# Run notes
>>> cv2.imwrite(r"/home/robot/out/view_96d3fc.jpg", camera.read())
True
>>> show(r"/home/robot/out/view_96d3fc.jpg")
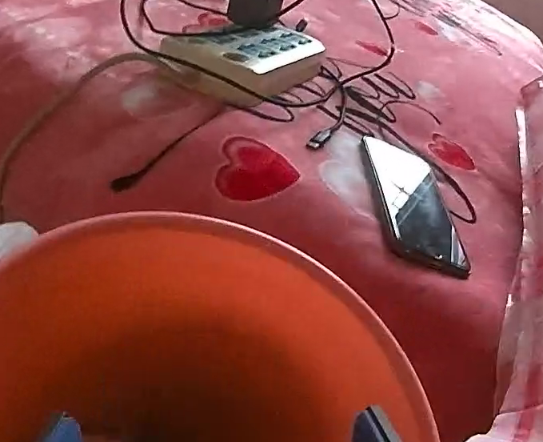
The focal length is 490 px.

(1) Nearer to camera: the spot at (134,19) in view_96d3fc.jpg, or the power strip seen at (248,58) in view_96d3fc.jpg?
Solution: the power strip seen at (248,58) in view_96d3fc.jpg
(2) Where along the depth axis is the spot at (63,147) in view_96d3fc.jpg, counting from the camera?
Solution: 0.324 m
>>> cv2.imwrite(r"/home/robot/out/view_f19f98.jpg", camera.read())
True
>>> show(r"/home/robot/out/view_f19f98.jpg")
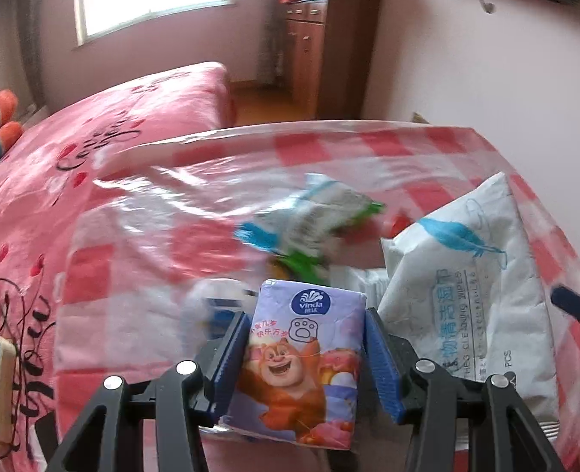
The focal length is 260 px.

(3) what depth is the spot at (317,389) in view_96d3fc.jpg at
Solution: 0.239 m
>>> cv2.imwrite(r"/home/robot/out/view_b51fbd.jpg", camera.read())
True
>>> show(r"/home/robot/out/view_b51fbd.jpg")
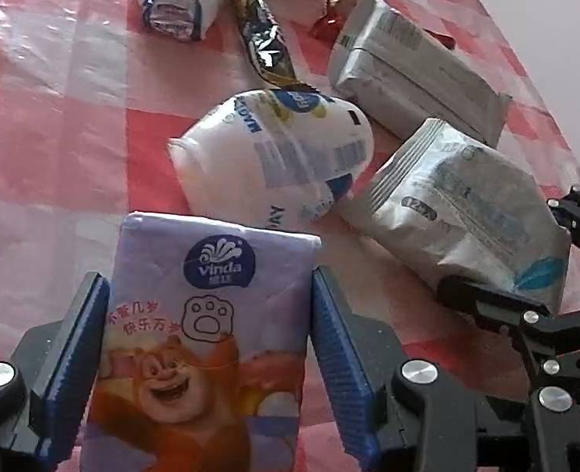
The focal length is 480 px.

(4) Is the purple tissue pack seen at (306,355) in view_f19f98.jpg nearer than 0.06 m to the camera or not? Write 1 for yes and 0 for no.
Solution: 0
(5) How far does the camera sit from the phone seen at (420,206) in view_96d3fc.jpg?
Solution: 0.346 m
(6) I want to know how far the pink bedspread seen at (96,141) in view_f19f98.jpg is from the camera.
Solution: 0.554 m
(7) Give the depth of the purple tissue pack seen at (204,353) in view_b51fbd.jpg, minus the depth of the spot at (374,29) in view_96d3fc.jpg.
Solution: -0.559 m
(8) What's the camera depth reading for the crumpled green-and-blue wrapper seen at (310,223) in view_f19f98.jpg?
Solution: 0.169 m
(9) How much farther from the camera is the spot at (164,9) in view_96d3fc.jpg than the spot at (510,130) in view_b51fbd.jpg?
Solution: 0.101 m
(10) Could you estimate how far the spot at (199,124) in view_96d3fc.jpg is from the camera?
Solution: 0.340 m
